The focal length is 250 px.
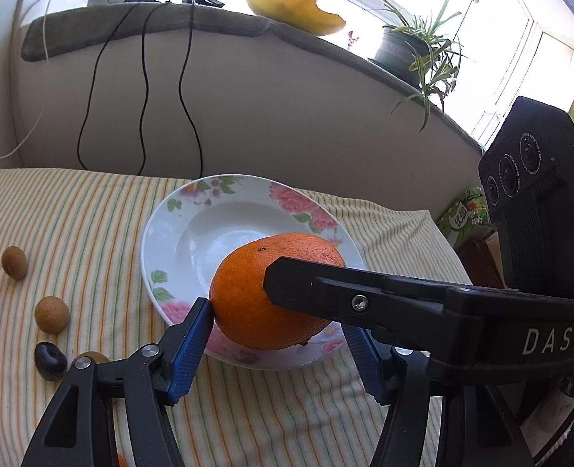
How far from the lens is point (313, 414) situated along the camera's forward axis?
0.134 metres

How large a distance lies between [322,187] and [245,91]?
27.5cm

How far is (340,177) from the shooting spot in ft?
1.713

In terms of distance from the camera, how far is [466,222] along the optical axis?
2.092 ft

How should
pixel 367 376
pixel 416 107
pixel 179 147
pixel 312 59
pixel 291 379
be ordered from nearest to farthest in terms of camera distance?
pixel 367 376
pixel 291 379
pixel 312 59
pixel 179 147
pixel 416 107

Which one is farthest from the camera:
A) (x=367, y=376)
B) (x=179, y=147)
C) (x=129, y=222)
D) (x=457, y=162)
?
(x=457, y=162)

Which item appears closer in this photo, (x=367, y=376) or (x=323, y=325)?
(x=367, y=376)

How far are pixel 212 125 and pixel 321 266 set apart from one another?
1.216 feet

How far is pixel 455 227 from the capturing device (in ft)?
2.233

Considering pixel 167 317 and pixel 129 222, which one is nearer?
pixel 167 317

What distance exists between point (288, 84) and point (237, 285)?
358mm

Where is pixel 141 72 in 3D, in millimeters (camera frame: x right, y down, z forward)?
(-204, -232, 249)

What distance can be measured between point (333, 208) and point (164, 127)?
0.950 ft

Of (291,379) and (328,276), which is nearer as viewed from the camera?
(328,276)

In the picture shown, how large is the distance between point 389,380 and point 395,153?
536 mm

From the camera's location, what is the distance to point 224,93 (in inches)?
12.98

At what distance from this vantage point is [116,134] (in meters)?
0.303

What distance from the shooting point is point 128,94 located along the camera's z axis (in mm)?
266

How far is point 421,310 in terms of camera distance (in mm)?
49

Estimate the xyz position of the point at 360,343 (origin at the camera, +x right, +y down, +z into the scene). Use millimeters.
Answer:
(28, 41, 83)

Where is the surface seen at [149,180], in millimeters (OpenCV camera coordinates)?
(-145, -57, 229)

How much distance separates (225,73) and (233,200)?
228 mm

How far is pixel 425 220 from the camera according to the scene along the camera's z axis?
1.272 ft
